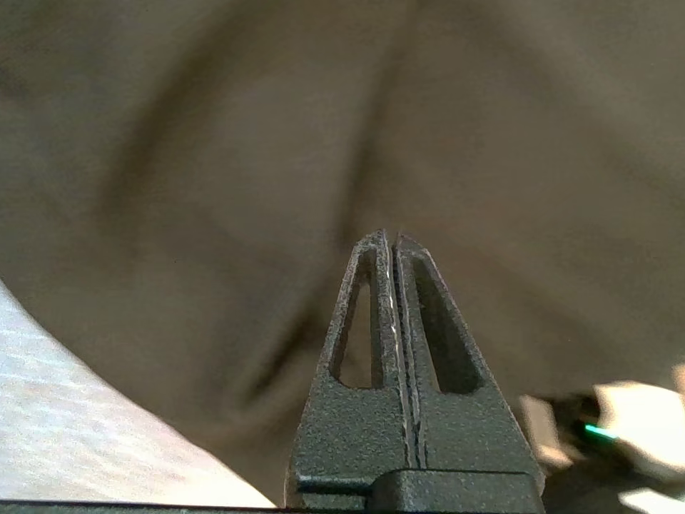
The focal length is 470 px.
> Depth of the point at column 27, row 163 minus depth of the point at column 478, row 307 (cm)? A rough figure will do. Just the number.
-5
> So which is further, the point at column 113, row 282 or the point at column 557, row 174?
point at column 557, row 174
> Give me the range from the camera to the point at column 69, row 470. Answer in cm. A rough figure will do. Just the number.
16
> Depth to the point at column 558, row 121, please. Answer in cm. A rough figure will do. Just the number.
16
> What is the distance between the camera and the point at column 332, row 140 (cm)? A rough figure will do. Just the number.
14
